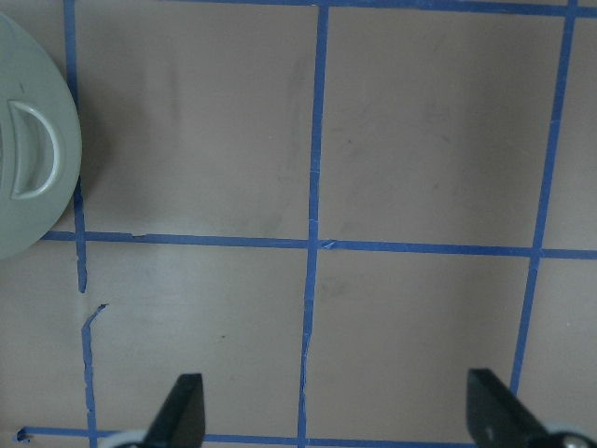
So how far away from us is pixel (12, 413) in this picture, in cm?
50.0 cm
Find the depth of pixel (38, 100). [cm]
34.7 cm
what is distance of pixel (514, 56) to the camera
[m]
0.416 m
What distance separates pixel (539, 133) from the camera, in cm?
43.1 cm
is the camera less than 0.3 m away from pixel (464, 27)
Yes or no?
no
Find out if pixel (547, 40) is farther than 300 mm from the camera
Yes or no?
yes
